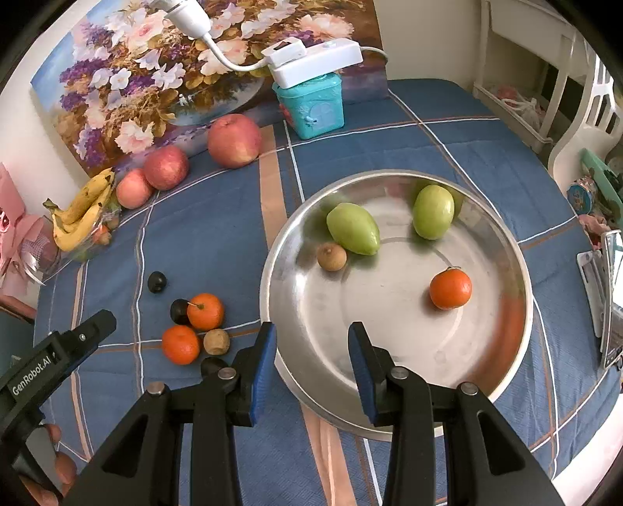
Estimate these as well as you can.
For a two-finger grasp, how wide is the brown fruit seen at (x=331, y=257) in metres? Answer in JSON.
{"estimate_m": 0.025}
Which of these two is further from the camera: the teal box, the brown fruit seen at (x=331, y=257)? Answer in JSON.
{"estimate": "teal box"}
What distance separates the brown fruit seen at (x=331, y=257) from the teal box seen at (x=310, y=106) in metres? Answer in JSON.
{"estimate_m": 0.197}
checking depth order, the steel pan or the orange seen at (x=180, y=341) nearer the camera? Answer in JSON.
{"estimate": "steel pan"}
